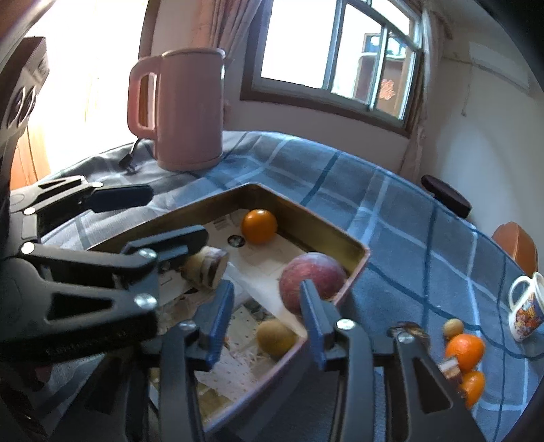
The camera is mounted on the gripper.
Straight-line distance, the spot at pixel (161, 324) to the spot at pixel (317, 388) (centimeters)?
Just about 12.3 centimetres.
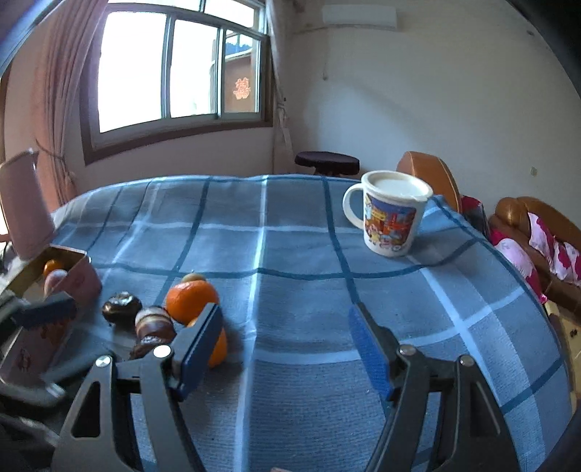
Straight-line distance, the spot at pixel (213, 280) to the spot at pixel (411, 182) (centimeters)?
Just about 29.3 centimetres.
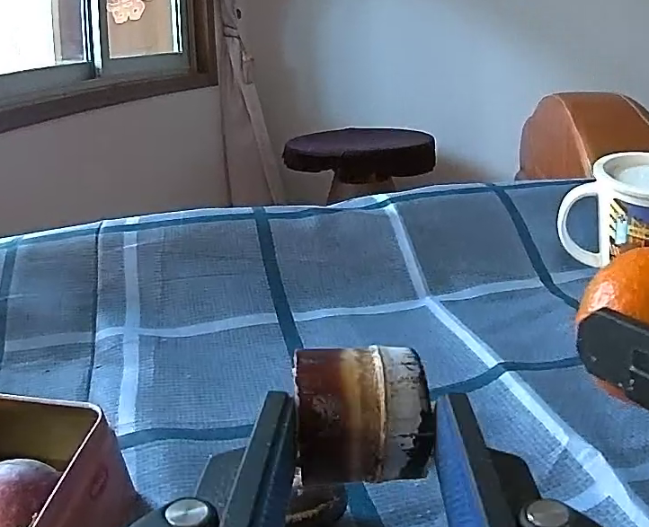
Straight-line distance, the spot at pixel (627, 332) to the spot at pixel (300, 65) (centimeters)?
Just about 263.4 centimetres.
